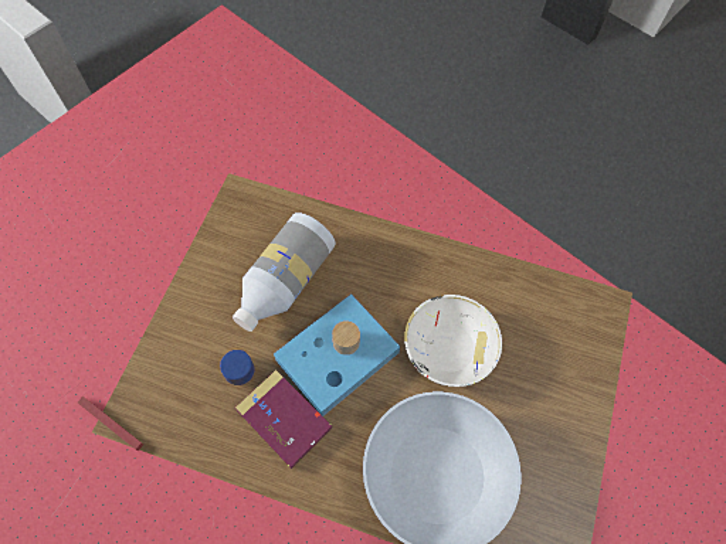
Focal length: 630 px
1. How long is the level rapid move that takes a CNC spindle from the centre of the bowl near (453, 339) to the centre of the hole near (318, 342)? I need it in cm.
16.6
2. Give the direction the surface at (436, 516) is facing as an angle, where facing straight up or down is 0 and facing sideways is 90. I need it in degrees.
1
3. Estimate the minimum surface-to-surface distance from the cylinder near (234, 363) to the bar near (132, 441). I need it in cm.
12.0
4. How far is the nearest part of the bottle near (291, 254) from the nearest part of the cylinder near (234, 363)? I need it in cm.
2.6
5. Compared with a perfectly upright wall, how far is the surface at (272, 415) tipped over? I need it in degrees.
90
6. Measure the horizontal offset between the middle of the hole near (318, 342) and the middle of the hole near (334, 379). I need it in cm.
5.1
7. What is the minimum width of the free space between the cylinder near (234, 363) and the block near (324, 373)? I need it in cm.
2.8
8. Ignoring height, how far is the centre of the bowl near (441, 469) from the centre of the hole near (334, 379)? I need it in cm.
16.3
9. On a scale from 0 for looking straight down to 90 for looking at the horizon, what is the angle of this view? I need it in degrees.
26
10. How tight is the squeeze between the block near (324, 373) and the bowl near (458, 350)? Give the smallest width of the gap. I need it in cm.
0.8
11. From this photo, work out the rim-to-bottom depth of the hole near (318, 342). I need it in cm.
0.4
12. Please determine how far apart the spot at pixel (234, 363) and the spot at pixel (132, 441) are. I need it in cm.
14.7
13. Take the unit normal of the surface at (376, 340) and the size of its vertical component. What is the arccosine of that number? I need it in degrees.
0
